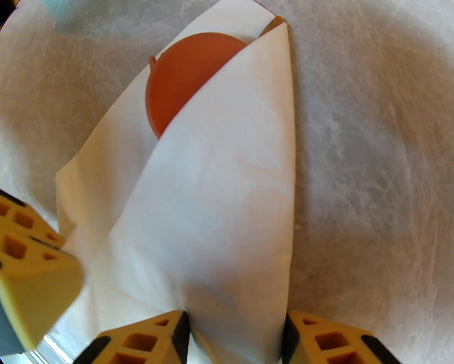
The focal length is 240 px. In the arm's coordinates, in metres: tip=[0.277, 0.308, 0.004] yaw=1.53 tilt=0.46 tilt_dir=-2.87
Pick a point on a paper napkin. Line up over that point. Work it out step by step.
Paper napkin: pixel (227, 213)
Going straight down, the gripper lands at: (235, 315)
Gap right in the image ≈ -0.001 m
Gap up in the image ≈ 0.045 m
Image right, in the arm's axes = (cos(yaw), sin(yaw)) = (cos(1.53), sin(1.53)) = (0.041, 0.999)
Image up, in the arm's axes = (-sin(yaw), cos(yaw)) = (-0.999, 0.041)
Move = gap right * image right + gap up * image up = -0.001 * (0.041, 0.999) + 0.045 * (-0.999, 0.041) = (-0.045, 0.001) m
New position = tip + move = (0.277, 0.308) + (-0.045, 0.001) = (0.232, 0.309) m
Distance to move = sqrt((-0.045)^2 + 0.001^2) = 0.045 m
Already lined up (within 0.02 m)? 0.045 >= 0.02, so no
